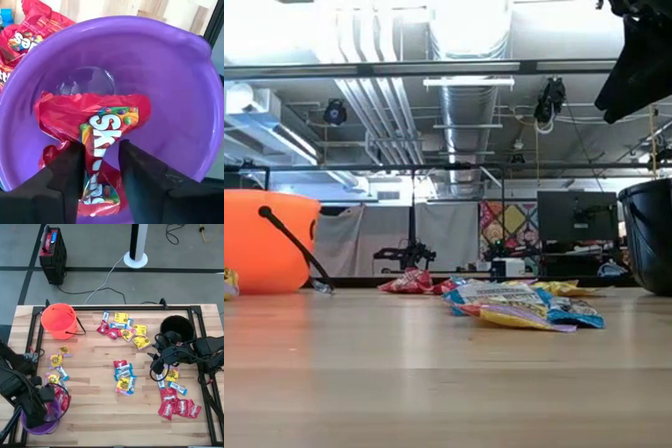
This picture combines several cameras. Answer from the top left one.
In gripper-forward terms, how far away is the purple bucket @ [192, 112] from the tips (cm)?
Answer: 5.8
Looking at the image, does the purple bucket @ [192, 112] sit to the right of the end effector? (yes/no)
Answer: Yes.
